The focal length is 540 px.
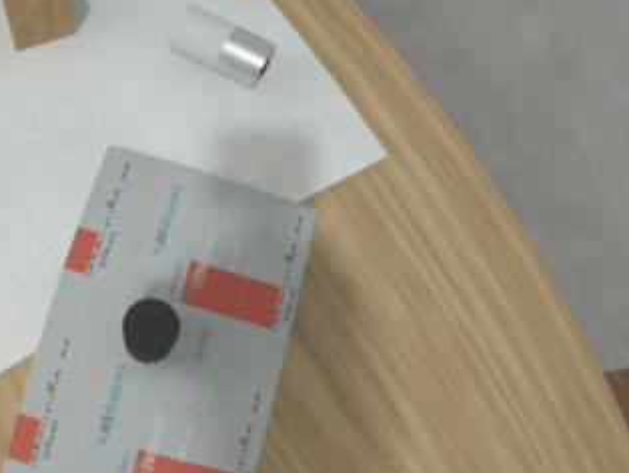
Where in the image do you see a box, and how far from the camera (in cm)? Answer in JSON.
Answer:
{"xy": [217, 371], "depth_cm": 26.1}

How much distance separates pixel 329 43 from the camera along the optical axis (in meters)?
0.387

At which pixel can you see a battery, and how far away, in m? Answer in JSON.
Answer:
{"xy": [221, 45], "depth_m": 0.318}

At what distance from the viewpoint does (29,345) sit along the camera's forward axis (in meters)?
0.256

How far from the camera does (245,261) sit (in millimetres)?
284

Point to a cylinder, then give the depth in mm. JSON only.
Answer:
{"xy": [151, 329], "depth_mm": 222}

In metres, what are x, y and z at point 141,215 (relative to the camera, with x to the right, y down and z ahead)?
(-0.090, -0.012, 0.274)

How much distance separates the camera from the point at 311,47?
381 mm

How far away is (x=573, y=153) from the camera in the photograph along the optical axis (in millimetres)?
636

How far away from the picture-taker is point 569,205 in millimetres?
679

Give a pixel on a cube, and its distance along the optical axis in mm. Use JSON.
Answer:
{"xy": [37, 1], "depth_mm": 278}

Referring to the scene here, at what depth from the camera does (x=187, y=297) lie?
10.56 inches

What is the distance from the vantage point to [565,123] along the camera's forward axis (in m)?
0.624
